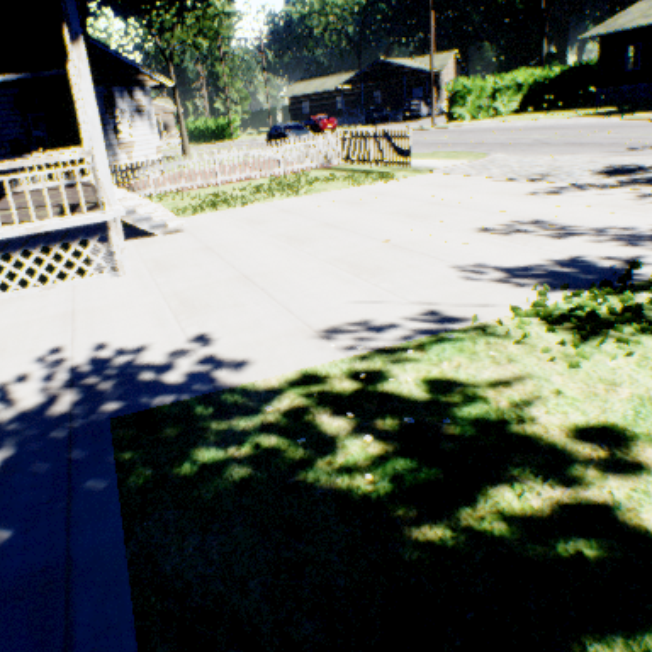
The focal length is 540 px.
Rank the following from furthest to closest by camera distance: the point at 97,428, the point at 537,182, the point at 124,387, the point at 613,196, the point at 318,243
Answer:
the point at 537,182, the point at 613,196, the point at 318,243, the point at 124,387, the point at 97,428

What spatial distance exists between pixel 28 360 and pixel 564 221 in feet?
26.8

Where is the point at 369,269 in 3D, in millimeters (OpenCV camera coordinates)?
(556, -817, 7752)

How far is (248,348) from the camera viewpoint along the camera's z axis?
5470 millimetres

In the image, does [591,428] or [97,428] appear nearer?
[591,428]

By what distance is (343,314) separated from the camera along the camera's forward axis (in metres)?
6.15

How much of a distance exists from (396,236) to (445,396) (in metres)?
5.45

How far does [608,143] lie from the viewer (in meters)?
18.3

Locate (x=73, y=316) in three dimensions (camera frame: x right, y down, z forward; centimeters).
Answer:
(-340, -13, 689)

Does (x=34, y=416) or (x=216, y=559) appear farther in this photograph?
(x=34, y=416)

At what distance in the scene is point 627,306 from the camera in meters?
5.59

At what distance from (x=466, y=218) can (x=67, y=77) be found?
15.1m

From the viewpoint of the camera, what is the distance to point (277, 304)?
666cm

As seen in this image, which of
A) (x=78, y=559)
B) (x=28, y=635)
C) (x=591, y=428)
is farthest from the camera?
(x=591, y=428)

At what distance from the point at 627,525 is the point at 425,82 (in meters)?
69.8

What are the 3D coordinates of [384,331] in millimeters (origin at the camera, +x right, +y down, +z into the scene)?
(549, 43, 5621)

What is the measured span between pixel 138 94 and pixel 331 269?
2243cm

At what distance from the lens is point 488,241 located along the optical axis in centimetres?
853

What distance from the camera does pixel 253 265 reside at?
8.50 metres

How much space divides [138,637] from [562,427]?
9.53 feet

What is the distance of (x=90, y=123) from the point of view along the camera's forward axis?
25.4ft

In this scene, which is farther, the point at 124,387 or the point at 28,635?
the point at 124,387

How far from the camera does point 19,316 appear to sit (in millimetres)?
7088
